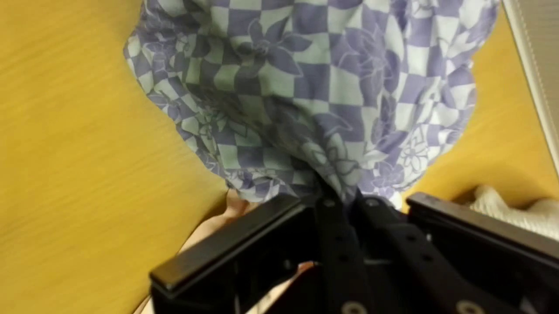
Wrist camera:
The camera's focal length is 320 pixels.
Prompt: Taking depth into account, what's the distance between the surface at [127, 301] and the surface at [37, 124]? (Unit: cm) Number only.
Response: 18.6

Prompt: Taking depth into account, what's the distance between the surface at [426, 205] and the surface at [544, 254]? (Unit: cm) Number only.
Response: 3.8

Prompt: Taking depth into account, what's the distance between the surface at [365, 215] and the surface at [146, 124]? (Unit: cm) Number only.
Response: 20.9

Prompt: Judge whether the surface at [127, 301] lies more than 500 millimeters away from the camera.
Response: no

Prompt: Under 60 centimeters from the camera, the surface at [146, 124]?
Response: yes

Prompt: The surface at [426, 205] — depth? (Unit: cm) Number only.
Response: 12.2

